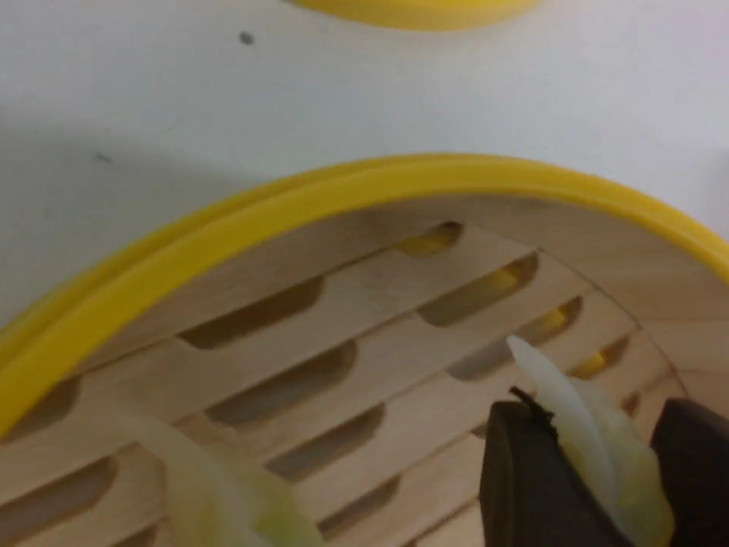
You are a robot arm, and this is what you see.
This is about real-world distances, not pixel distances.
Euclidean distance point (182, 184) to point (194, 412) = 6.4 cm
farther from viewpoint point (686, 254) vs point (237, 104) = point (237, 104)
farther object (point (269, 83) | point (194, 412)) = point (269, 83)
range offset point (182, 184) behind point (280, 246) = 3.5 cm
point (301, 55) camera range = 18.0 cm
